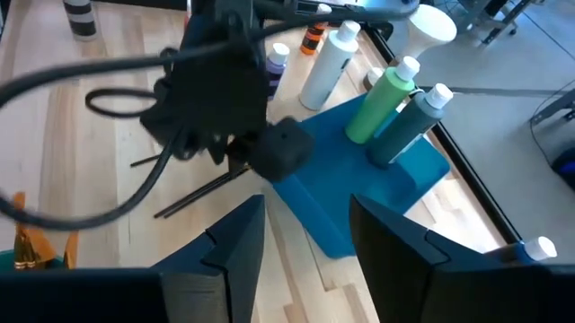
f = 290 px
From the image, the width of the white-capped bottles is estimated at 1.9 inches.
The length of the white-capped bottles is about 6.4 inches.
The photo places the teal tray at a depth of 17.6 inches.
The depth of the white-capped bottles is 17.1 inches.
